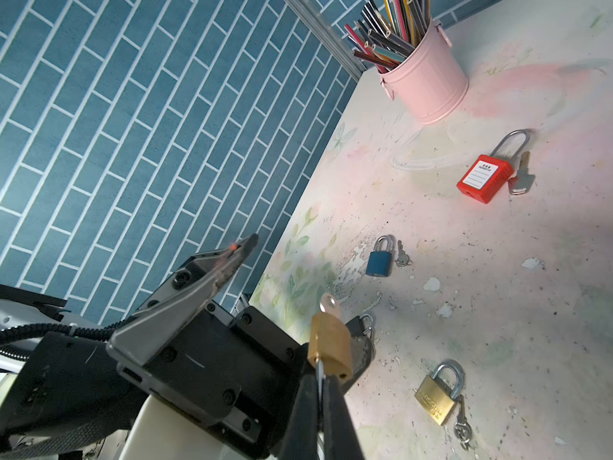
The distance between the lens and pixel (512, 56) is 0.37 metres.
Pixel (267, 92) appears at a camera distance of 0.72 metres.
Straight-line distance, pixel (602, 408) to pixel (401, 396): 0.17 metres.
Between pixel (602, 408) and pixel (91, 130), the nearer to the camera turns out to be pixel (602, 408).
Out of pixel (401, 396) and pixel (176, 48), closest to the camera is pixel (401, 396).
